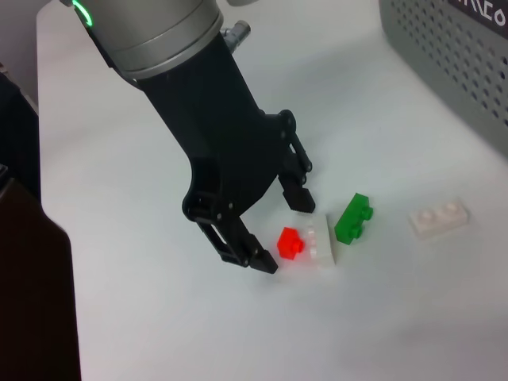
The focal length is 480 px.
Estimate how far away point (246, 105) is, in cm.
24.3
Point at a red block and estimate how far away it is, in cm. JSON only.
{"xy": [290, 242], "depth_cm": 31.6}
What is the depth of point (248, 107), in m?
0.24
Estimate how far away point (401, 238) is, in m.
0.31
